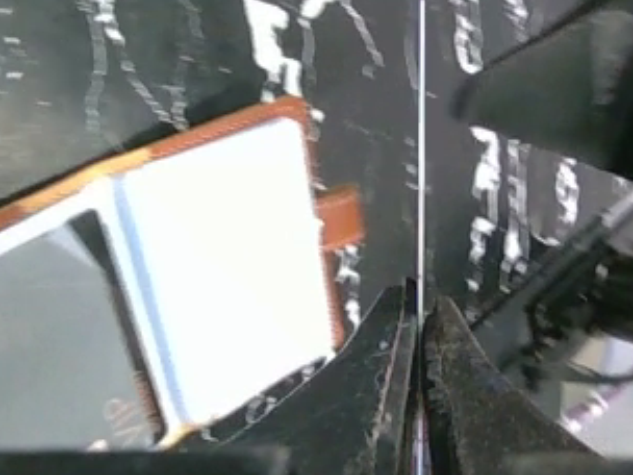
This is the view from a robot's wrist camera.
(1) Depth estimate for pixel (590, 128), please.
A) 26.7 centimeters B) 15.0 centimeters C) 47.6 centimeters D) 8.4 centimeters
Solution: A) 26.7 centimeters
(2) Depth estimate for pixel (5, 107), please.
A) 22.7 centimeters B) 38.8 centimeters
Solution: A) 22.7 centimeters
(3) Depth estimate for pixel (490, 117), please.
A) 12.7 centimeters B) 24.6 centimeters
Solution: B) 24.6 centimeters
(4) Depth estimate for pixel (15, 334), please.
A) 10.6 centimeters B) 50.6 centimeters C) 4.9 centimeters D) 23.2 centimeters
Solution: D) 23.2 centimeters
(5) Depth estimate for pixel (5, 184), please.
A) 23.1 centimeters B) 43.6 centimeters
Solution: A) 23.1 centimeters
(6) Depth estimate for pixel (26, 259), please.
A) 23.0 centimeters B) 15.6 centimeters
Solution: A) 23.0 centimeters
